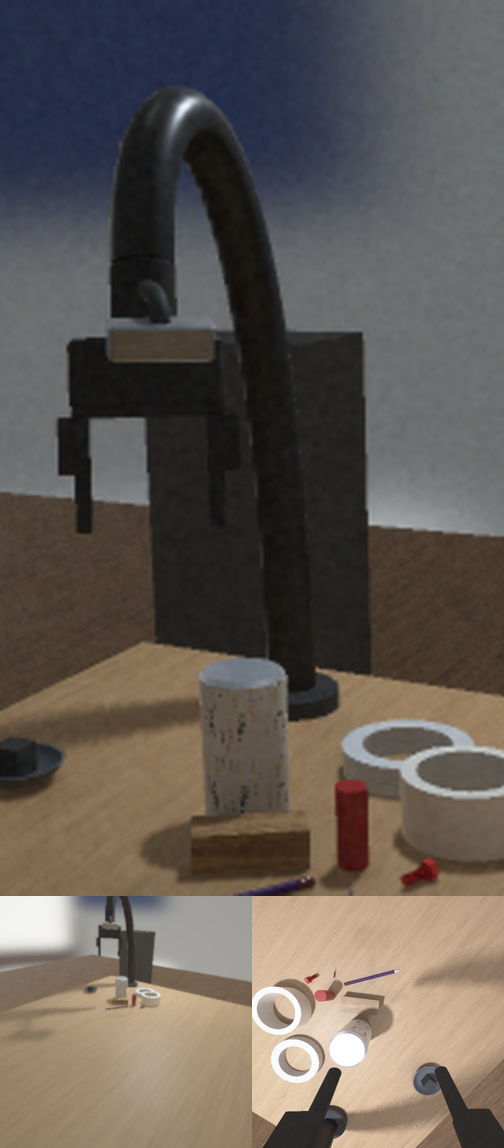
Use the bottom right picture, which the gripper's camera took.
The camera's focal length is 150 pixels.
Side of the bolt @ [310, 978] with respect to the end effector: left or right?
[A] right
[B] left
B
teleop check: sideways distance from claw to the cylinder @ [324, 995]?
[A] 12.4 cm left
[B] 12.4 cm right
A
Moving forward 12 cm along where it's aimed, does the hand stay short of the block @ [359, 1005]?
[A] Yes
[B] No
A
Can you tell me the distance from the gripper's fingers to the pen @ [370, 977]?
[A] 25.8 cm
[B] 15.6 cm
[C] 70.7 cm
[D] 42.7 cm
A
